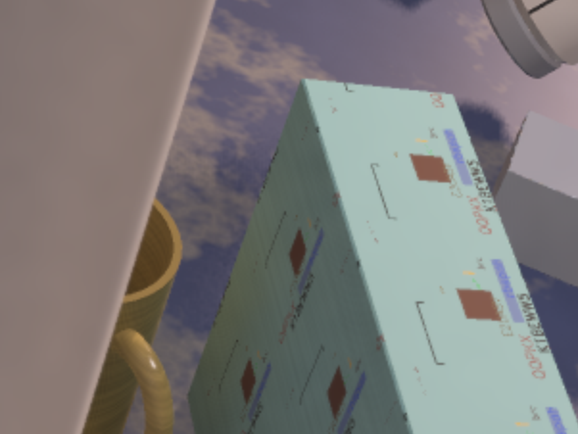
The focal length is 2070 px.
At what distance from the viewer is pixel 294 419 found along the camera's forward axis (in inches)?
27.26

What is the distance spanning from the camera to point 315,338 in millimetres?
679

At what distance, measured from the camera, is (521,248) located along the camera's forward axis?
36.66 inches

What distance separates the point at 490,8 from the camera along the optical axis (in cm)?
98.4
